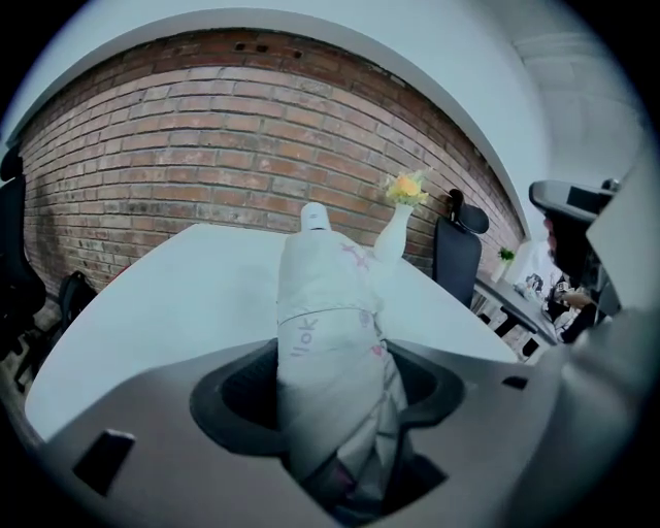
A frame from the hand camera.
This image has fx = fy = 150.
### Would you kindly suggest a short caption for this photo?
Fisheye view of an office table

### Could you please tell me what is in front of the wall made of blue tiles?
The wall is actually made of reddish-brown bricks rather than blue tiles, and a white table stands in front of it.

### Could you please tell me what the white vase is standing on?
The white vase is standing on the white table.

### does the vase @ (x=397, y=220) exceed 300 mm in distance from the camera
Yes

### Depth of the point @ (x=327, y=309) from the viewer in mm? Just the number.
92

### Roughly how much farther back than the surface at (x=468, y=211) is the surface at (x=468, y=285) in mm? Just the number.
121

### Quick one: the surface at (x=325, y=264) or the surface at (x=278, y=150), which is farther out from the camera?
surface at (x=278, y=150)

